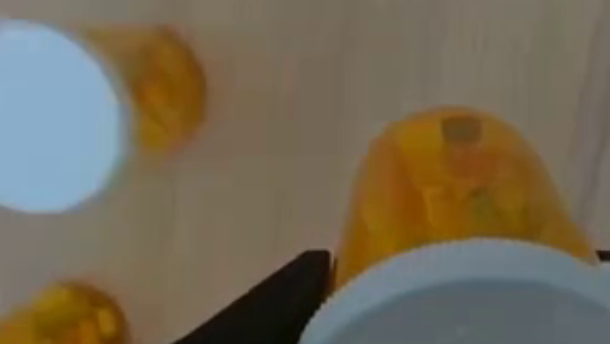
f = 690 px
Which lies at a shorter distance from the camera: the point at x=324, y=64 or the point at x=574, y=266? point at x=574, y=266
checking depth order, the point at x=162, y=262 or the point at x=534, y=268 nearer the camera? point at x=534, y=268
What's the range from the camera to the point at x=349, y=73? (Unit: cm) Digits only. 21.1
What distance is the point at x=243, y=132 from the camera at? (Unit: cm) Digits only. 22.2
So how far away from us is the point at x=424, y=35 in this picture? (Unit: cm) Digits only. 20.3
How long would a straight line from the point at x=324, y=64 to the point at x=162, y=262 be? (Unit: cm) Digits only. 8.7
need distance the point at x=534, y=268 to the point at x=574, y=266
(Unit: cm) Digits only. 0.5
